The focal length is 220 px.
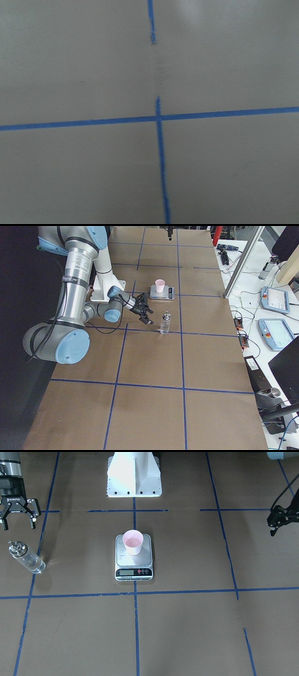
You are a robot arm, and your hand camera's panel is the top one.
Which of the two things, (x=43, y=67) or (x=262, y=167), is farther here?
(x=43, y=67)

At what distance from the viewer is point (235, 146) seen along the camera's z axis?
0.394 m

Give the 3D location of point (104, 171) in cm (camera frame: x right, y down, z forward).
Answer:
(-8.4, 10.8, 40.1)

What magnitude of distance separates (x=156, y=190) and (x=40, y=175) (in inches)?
8.64

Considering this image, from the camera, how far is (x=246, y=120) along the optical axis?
39.9 centimetres

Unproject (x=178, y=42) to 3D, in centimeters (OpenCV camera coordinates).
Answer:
(5.6, -13.9, 42.6)

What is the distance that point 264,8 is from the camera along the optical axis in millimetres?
425

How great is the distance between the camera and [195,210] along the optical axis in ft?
1.255

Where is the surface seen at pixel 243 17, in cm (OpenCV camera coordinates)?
(18.4, -18.7, 42.5)

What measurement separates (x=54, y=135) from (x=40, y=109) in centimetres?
6.0

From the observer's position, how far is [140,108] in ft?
1.354

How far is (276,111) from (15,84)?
1.656ft

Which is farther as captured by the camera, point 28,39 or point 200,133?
point 28,39

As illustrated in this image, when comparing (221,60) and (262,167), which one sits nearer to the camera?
(262,167)

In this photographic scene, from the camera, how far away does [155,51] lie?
0.426 m

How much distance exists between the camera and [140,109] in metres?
0.412

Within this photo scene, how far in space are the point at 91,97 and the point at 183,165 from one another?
0.216 metres

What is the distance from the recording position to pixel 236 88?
0.407 meters

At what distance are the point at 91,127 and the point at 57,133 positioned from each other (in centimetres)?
6.6

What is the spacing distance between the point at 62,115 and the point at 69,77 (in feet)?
0.249

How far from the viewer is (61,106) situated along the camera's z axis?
1.383 feet
